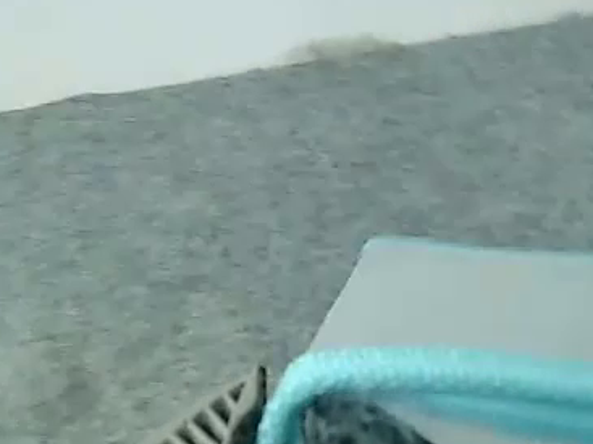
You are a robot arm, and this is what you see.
The estimated depth of point (365, 128) from the camera is 0.448 m.
The front-to-back separation from point (189, 293) back to point (259, 159) is 0.081 m.
In the comparison between point (251, 425) and point (162, 60), the closer to the camera is point (251, 425).
The extra depth of point (299, 120) over point (144, 278) is 0.094 m.
The 3D distance between point (365, 128) and point (299, 120) comes to 0.044 m.
As the crow flies, point (144, 278) to point (251, 425) is 0.268 m.
